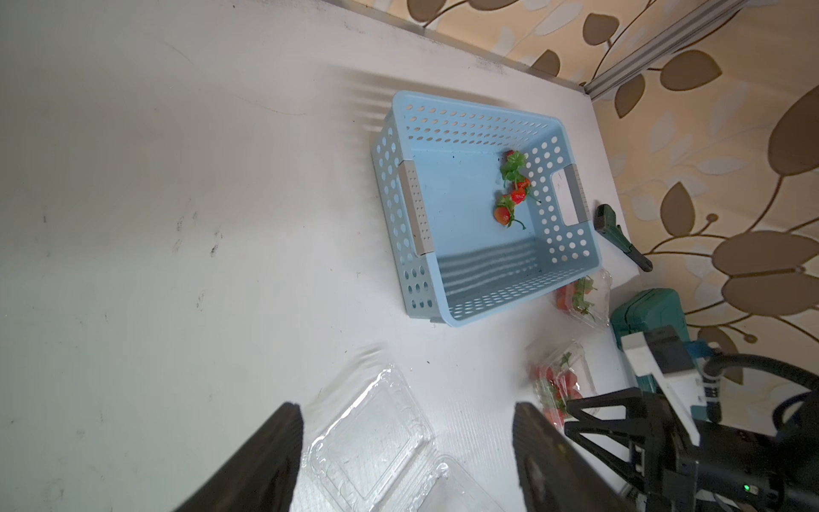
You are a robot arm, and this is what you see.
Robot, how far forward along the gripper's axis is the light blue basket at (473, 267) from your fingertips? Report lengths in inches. The approach-axis offset between the TCP and the light blue basket at (473, 267) is 10.6 inches.
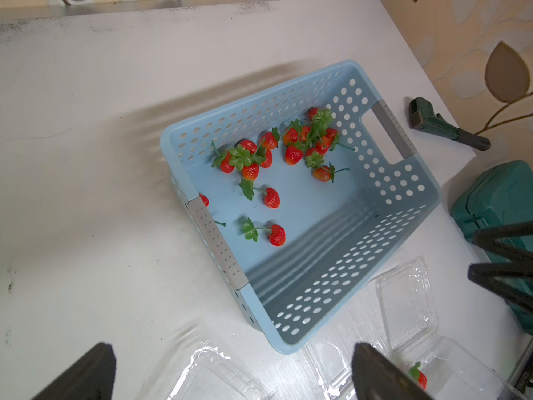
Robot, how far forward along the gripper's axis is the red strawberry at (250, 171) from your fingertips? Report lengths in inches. The approach-axis offset between the TCP and the red strawberry at (250, 171) is 9.2 inches.
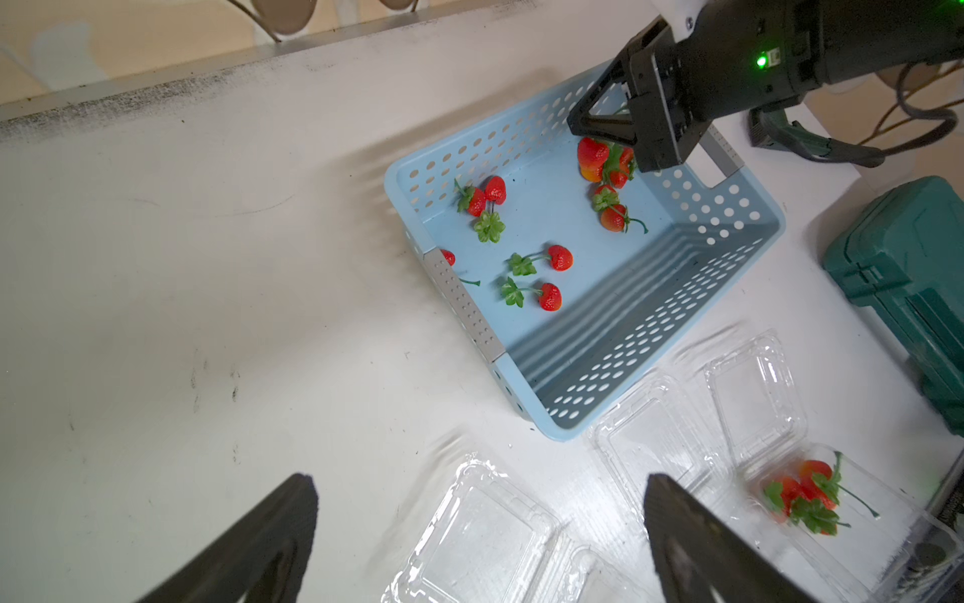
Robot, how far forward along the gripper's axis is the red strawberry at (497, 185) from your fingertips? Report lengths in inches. The approach-axis offset between the TCP and the red strawberry at (497, 185) is 10.8 inches.
